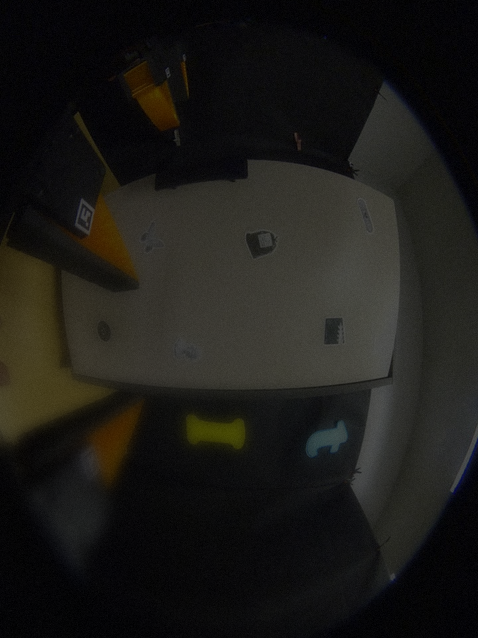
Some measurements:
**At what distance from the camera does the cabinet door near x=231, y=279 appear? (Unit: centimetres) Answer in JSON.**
{"answer_cm": 27.7}

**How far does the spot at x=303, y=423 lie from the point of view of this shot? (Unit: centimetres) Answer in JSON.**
{"answer_cm": 76.8}

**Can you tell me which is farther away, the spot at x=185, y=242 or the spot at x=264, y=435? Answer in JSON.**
{"answer": "spot at x=264, y=435"}

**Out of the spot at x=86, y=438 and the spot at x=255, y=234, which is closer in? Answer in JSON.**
{"answer": "spot at x=86, y=438"}

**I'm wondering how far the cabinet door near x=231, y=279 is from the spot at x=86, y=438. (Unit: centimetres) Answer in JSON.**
{"answer_cm": 24.9}

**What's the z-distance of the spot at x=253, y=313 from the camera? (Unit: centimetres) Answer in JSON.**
{"answer_cm": 28.2}

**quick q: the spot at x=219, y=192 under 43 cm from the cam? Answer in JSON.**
{"answer": true}

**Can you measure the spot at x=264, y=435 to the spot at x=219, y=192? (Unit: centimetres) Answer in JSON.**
{"answer_cm": 84.1}

